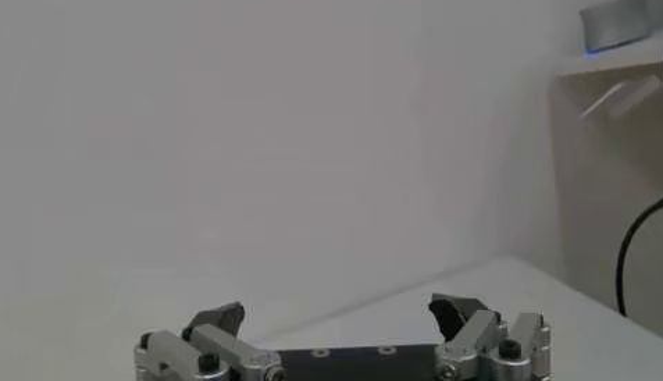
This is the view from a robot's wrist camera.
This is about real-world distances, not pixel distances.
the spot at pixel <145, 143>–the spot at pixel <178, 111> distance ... 2.0 inches
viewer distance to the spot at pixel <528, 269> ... 20.5 inches
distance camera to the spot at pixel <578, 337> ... 15.1 inches
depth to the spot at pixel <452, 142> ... 20.9 inches
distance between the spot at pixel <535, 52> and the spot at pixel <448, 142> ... 5.4 inches
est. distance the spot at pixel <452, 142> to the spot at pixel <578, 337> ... 9.4 inches
